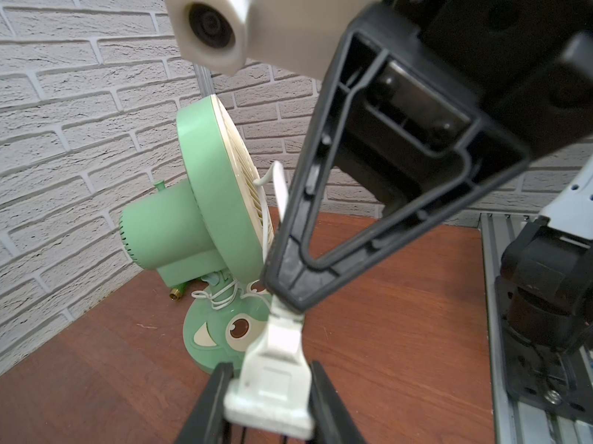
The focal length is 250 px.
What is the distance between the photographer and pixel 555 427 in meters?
0.279

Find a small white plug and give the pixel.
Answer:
(274,369)

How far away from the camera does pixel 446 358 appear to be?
0.342m

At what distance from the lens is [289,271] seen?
0.251 ft

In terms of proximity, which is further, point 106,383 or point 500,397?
point 106,383

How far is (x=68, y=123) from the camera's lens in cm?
45.4

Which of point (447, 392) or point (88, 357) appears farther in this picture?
point (88, 357)

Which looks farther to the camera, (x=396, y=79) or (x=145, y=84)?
(x=145, y=84)

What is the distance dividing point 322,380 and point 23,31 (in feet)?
2.219

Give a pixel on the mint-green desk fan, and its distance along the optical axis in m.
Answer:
(213, 184), 0.222 m

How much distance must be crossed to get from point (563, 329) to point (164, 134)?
797 millimetres

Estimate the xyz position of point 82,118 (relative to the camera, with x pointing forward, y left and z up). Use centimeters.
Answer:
(47.3, 44.4, 20.1)

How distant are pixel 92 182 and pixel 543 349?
79.0 centimetres

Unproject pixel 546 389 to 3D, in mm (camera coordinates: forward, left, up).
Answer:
(295, -267, -170)

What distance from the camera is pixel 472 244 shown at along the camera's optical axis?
517 millimetres

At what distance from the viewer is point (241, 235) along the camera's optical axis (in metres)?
0.238

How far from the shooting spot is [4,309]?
393 millimetres

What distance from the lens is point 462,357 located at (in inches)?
13.48

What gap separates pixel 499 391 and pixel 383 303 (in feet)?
0.510
